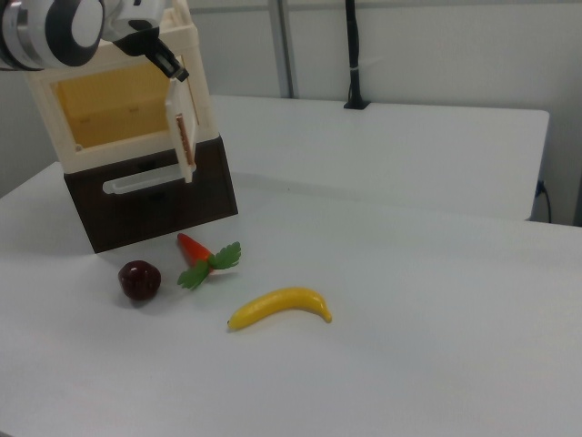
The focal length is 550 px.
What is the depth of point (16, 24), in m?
0.71
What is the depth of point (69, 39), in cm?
70.5
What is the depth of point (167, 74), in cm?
90.9
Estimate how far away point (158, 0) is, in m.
0.80
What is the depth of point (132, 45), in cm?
86.0
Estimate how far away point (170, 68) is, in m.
0.91
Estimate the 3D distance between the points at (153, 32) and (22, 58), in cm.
21.1
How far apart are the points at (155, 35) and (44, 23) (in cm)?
21.2
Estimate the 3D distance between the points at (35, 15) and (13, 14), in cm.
4.2
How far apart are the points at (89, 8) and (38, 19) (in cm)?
6.6
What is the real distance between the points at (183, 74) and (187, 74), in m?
0.02
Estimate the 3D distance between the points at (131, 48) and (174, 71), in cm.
7.7
